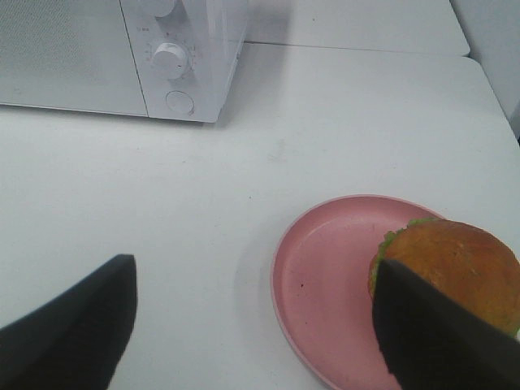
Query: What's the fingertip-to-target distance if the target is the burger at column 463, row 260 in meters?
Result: ~0.23 m
